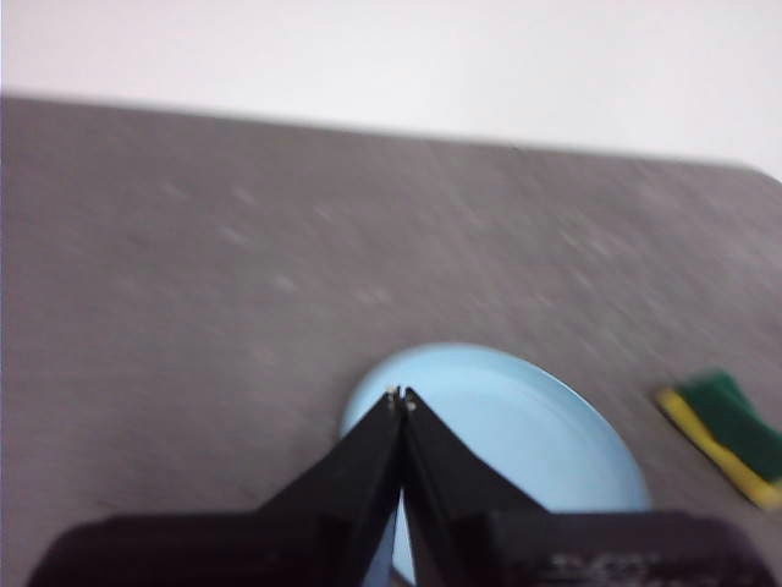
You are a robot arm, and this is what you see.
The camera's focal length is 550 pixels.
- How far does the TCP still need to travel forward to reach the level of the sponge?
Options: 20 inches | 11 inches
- 11 inches
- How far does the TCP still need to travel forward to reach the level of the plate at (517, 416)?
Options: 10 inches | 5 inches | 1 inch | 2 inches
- 10 inches
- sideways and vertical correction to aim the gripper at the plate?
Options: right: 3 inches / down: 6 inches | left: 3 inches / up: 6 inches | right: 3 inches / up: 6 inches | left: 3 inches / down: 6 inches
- right: 3 inches / down: 6 inches
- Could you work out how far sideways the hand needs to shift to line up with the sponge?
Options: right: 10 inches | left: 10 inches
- right: 10 inches
